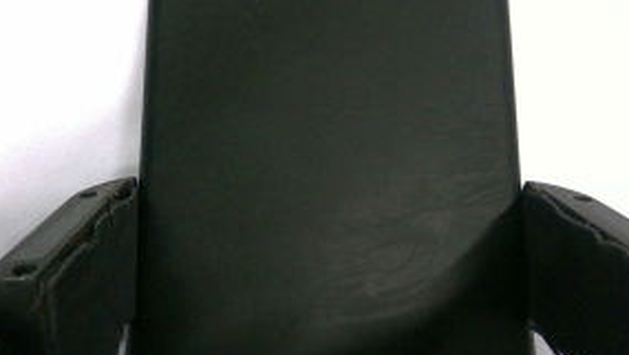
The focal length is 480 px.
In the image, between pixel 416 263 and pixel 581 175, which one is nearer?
pixel 416 263

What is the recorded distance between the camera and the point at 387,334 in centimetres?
8.2

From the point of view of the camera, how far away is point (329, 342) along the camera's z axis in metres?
0.08

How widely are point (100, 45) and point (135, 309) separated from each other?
63mm

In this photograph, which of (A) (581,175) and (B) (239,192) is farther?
(A) (581,175)

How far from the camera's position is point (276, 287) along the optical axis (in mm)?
83

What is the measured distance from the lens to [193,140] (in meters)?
0.09

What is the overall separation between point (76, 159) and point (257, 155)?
4.6cm

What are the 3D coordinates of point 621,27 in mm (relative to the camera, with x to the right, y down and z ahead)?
(71, -35, 117)

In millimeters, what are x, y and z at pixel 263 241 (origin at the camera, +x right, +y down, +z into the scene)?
(-9, 11, 84)

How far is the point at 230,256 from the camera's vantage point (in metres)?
0.08

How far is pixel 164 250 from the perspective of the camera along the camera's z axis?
8.4cm

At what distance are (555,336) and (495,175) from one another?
28 millimetres

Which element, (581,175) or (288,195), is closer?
(288,195)

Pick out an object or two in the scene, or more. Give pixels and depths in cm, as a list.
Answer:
- black phone case (327, 148): 8.7 cm

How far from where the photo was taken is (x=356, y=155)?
0.09 metres

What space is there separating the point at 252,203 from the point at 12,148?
0.06m

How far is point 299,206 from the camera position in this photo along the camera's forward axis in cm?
8.5
